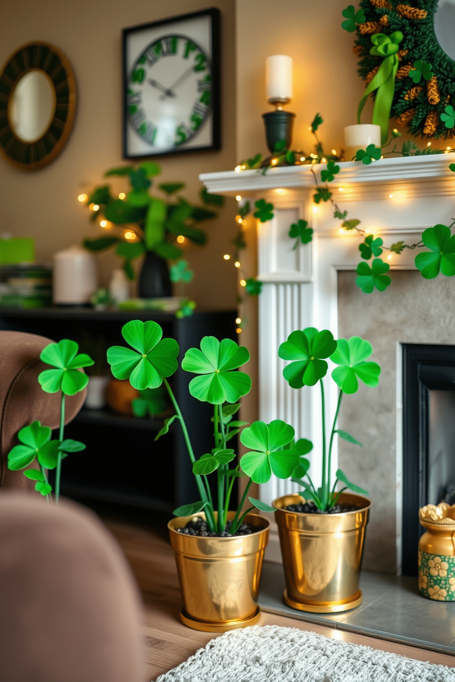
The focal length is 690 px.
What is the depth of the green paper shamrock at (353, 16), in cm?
205.1
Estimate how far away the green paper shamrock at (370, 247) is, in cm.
206.1
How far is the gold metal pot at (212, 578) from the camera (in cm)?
182.5
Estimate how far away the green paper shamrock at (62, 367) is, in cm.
168.9
